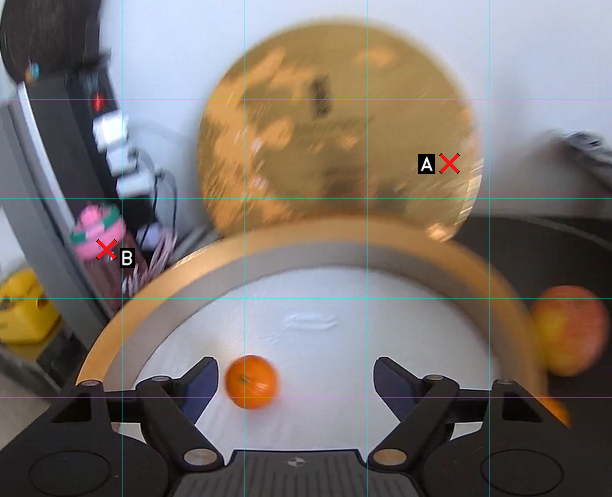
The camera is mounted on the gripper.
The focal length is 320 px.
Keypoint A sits 34.2 cm from the camera.
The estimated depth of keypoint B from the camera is 31.9 cm.
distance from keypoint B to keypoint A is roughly 40.6 cm
